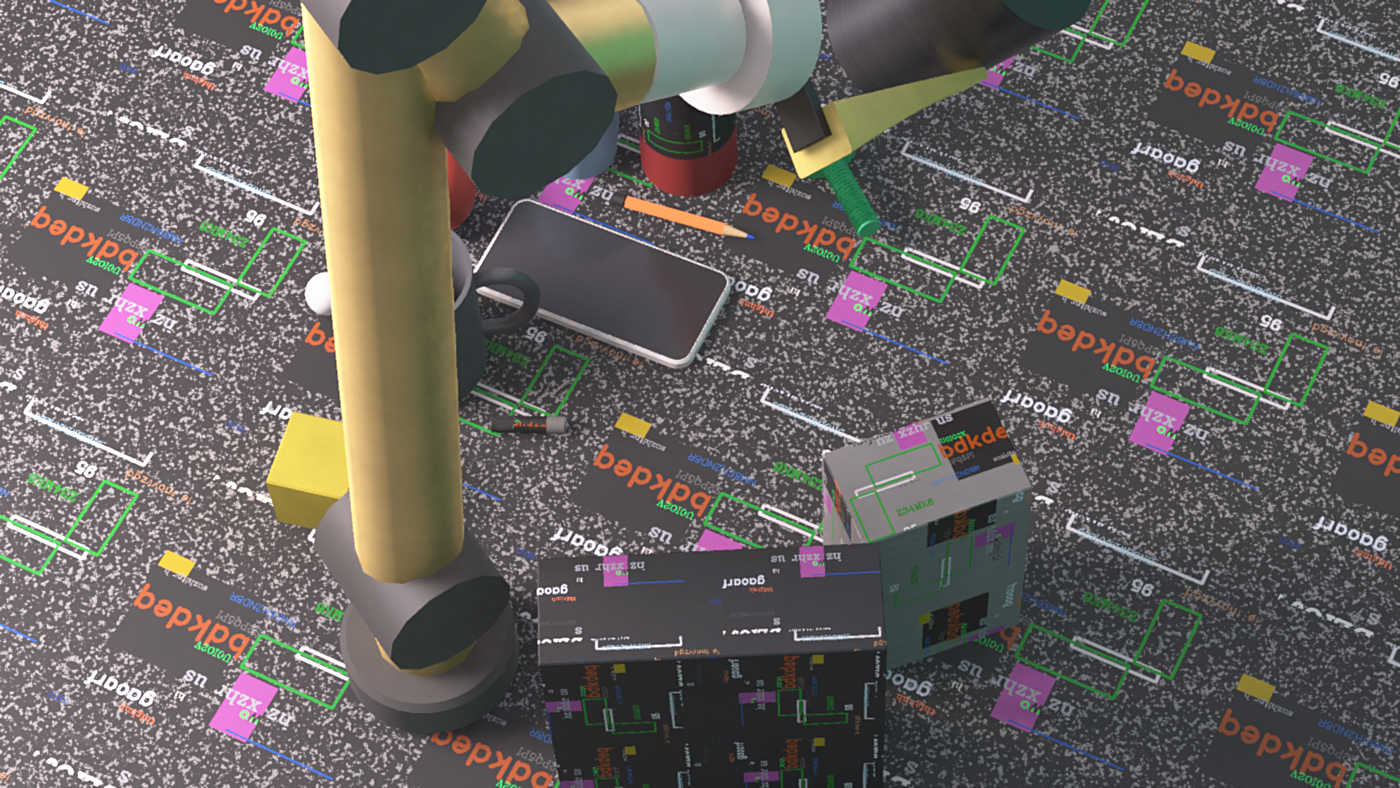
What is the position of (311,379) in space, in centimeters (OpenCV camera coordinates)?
(-23.3, -0.9, 197.7)

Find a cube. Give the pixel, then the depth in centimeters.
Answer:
[308, 470], 188.9 centimeters

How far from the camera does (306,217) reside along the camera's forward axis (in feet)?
6.680

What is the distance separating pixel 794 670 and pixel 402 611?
0.216 m

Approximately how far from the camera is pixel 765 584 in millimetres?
1674

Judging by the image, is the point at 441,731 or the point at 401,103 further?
the point at 441,731

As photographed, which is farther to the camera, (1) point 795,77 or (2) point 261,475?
(2) point 261,475

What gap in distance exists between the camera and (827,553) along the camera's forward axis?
168.2 centimetres

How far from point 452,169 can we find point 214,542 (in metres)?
0.267

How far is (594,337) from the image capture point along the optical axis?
6.502 feet

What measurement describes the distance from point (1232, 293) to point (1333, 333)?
6.5 centimetres

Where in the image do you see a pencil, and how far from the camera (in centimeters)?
(676, 215), 201.8 centimeters

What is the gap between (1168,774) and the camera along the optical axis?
5.994 feet

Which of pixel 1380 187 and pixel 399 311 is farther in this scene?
pixel 1380 187

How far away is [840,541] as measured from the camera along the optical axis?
5.854ft

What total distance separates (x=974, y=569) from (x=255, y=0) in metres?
0.646

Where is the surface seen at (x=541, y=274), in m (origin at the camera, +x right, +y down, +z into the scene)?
(-0.096, -0.072, 1.999)

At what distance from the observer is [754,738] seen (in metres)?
1.741

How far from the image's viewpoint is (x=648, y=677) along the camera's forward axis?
5.487 ft
